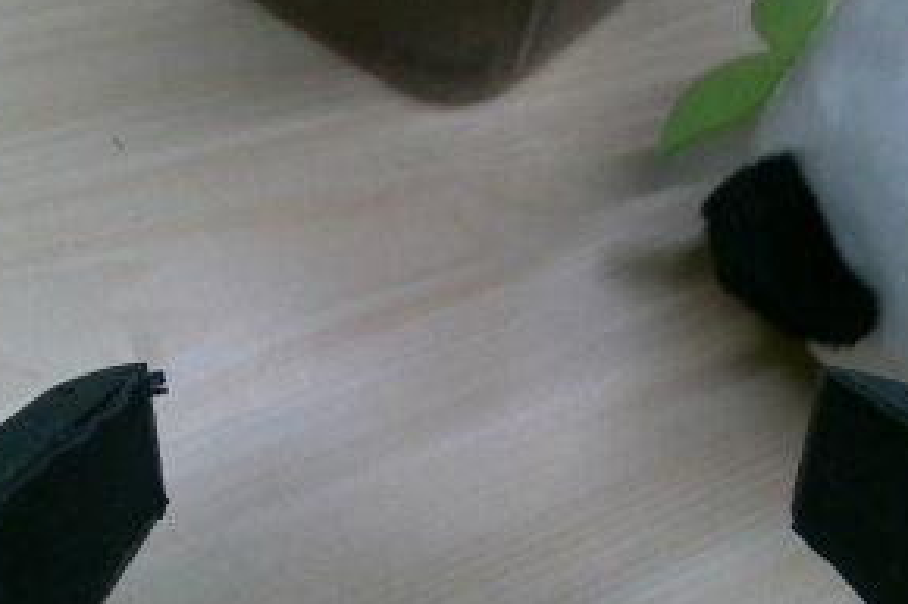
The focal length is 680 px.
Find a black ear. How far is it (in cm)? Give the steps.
Position in the image: (787, 255)
Opposite edges: (733, 177), (829, 342)
Size in the image = sqrt((829 - 733)^2 + (342 - 177)^2) = 191 px
Real size ≈ 3.7 cm
Depth = focal length * real size / size in the image = 680 * 3.7 / 191 = 13.2 cm
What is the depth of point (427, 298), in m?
0.171
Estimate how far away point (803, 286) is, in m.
0.125
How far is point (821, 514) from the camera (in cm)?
8.3
